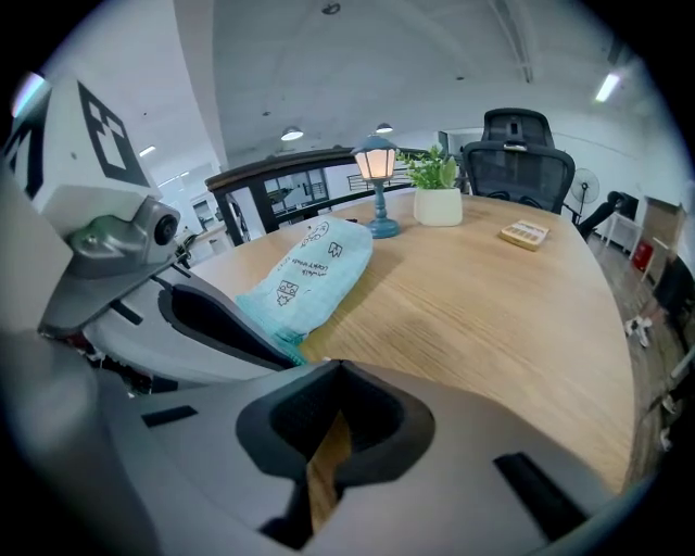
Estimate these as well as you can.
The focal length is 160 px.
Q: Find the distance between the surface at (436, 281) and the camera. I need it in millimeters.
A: About 167mm.
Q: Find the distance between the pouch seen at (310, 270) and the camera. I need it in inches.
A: About 7.2in.
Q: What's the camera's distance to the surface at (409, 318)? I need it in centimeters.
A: About 13.5cm.
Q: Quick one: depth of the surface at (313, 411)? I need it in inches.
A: About 3.0in.
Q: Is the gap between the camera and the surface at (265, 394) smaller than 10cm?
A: Yes.
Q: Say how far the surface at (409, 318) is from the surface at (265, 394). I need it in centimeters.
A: About 12.0cm.
